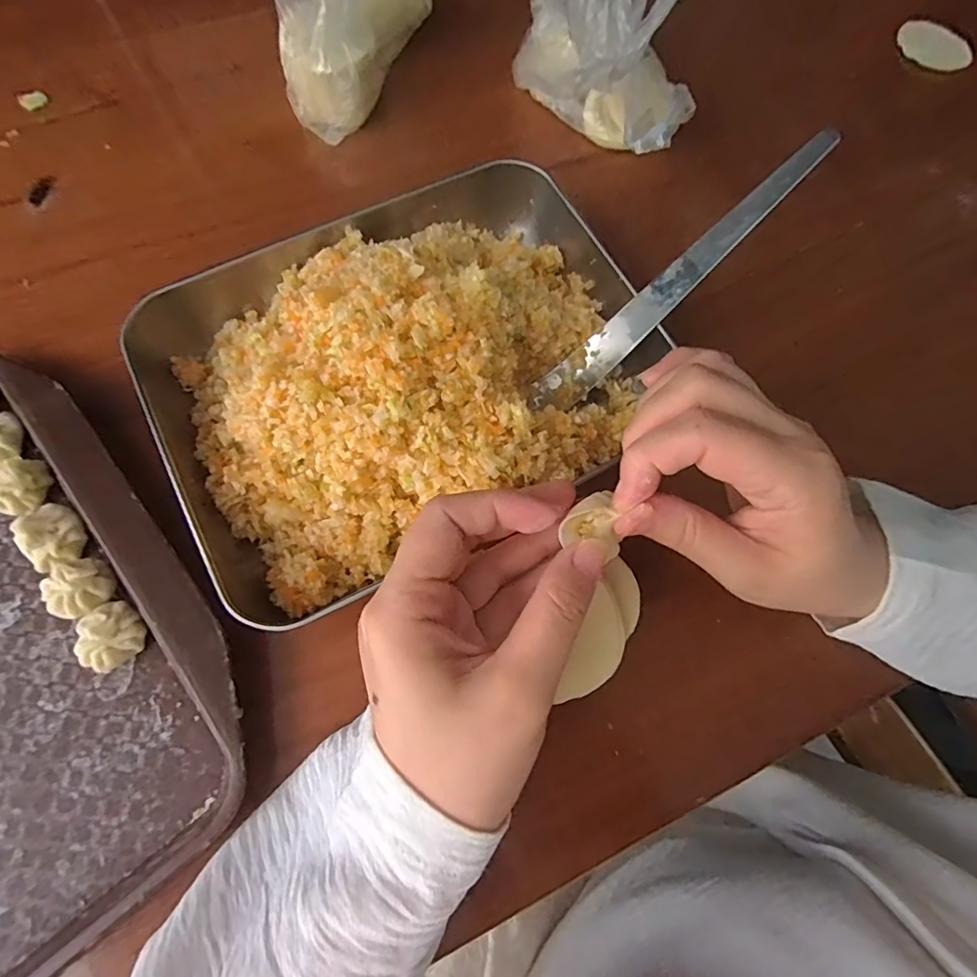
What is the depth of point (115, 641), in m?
0.242
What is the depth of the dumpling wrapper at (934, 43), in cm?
43.1
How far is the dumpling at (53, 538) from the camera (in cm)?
26.7
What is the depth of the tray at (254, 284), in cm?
28.1
